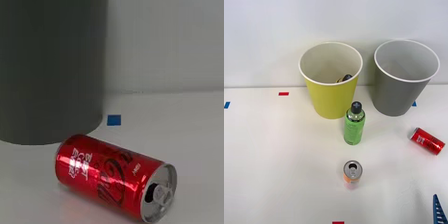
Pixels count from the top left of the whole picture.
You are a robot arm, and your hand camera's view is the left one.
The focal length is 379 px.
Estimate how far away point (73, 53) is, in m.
0.422
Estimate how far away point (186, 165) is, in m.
0.406
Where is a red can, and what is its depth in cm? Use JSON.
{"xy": [114, 177], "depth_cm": 31.3}
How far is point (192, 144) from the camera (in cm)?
45.0
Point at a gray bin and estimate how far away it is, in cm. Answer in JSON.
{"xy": [29, 32], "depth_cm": 39.1}
